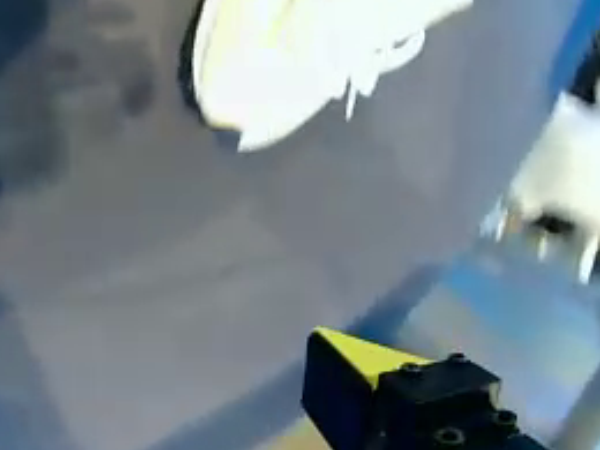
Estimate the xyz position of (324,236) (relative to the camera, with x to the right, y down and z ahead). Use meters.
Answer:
(0.023, 0.011, 0.453)

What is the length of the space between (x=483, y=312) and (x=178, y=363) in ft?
1.977

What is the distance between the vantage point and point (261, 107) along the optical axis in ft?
0.950

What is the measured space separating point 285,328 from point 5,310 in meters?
0.263

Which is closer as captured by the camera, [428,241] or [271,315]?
[271,315]

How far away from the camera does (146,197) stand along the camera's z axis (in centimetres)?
34.1

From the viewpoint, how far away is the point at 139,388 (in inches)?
16.55

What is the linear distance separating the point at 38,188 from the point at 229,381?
0.280 meters

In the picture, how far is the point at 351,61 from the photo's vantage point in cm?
28.0

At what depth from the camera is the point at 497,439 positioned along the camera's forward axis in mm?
69

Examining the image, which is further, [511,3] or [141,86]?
[511,3]

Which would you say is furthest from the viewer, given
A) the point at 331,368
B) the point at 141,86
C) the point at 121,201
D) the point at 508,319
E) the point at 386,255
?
the point at 508,319

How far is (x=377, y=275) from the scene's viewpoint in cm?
52.1

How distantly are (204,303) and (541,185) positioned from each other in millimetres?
1351

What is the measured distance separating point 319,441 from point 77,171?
6.869 feet

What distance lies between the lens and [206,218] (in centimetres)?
37.7

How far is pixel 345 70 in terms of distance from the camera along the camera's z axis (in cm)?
28.3

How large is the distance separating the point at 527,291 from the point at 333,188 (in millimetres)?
575

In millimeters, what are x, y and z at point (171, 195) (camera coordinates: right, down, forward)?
(-95, -22, 352)

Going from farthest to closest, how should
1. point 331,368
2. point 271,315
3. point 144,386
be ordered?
point 271,315, point 144,386, point 331,368

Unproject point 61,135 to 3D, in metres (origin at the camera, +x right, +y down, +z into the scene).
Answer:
(-0.155, -0.058, 0.288)

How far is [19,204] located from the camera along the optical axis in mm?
292

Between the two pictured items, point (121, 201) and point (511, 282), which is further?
point (511, 282)
